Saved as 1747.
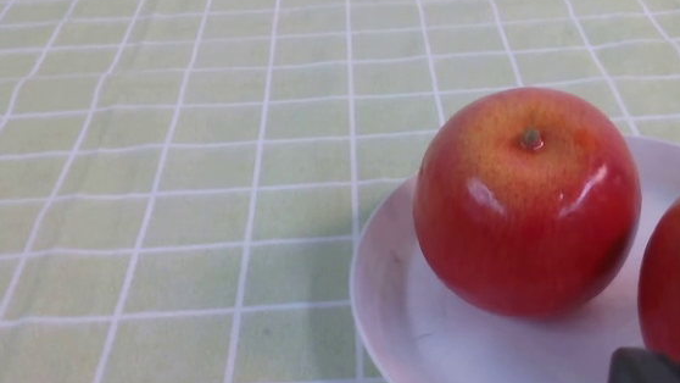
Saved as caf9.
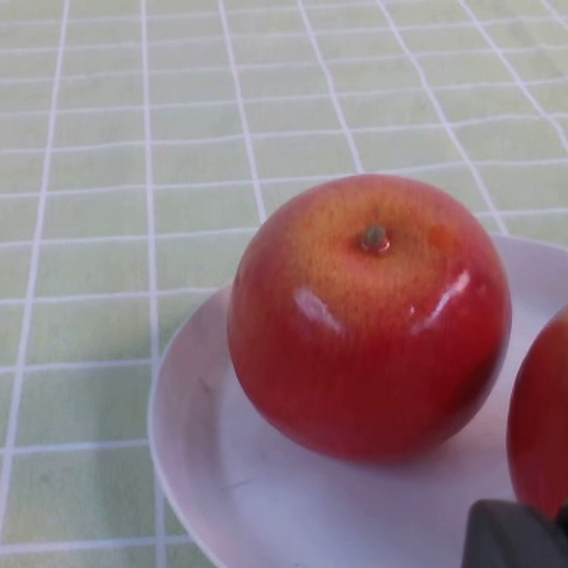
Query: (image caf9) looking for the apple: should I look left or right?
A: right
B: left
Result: A: right
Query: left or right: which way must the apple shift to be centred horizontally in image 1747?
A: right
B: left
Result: B: left
